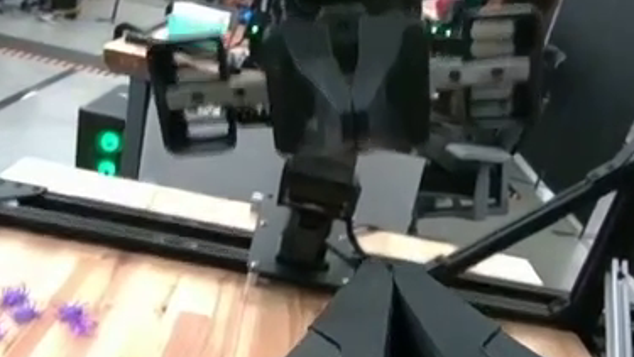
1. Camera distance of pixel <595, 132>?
123.3 in
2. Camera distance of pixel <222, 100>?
10.6 in
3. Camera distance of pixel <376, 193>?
62.0 in
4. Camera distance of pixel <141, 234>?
25.7 in
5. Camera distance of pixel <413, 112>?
9.6 in
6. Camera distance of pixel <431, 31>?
10.3 in
